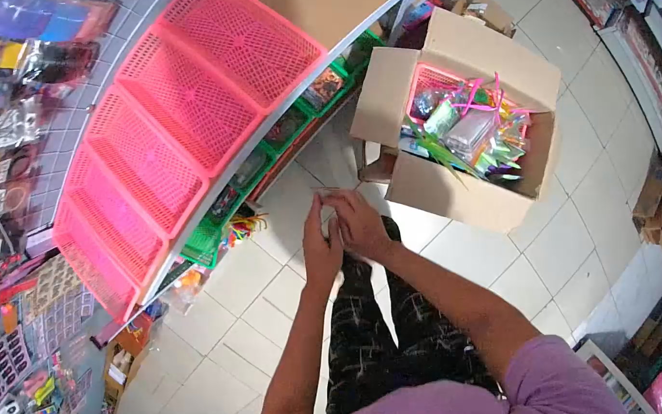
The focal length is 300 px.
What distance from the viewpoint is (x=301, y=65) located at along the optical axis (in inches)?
17.26

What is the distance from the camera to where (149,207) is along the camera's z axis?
1.551ft

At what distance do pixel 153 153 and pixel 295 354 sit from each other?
43.4cm

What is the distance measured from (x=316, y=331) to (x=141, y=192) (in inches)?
15.81

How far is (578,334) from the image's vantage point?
1.345 m

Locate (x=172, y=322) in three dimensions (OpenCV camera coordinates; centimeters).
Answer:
(-86.8, 60.1, 136.4)

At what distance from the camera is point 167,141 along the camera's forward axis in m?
0.425

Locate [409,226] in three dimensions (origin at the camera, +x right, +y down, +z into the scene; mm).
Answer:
(334, 79, 1238)

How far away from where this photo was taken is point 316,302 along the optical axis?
46.2cm

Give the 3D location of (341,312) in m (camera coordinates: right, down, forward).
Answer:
(0.026, 0.276, 0.745)

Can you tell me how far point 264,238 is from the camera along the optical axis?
135.0 centimetres

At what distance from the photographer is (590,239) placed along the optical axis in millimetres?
1203

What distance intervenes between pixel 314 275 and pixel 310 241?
57 mm

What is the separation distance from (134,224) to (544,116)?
93.8 cm

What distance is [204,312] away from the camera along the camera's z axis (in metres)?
1.369

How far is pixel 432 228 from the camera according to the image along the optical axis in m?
1.215

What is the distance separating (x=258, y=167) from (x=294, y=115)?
16.1 centimetres
